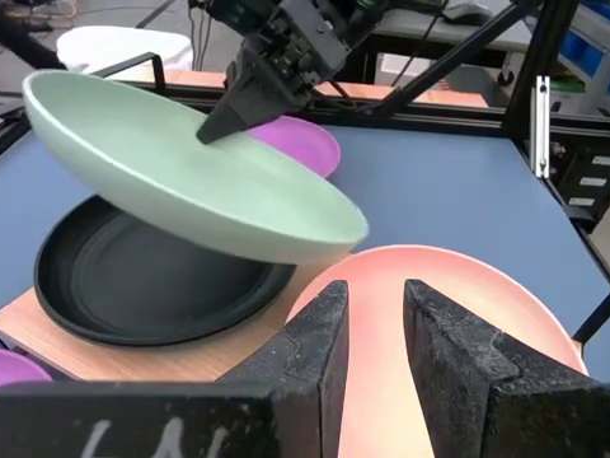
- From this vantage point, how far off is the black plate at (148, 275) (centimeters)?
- 33.5 cm
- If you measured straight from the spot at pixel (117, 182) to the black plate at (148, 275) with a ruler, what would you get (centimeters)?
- 17.8 cm
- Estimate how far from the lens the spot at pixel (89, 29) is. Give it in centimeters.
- 164.4 cm
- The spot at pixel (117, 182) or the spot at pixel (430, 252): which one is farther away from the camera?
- the spot at pixel (430, 252)
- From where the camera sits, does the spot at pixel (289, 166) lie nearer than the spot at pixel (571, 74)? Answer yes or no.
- yes
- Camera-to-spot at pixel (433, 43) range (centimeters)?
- 87.1 cm
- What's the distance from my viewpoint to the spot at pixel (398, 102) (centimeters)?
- 64.3 cm
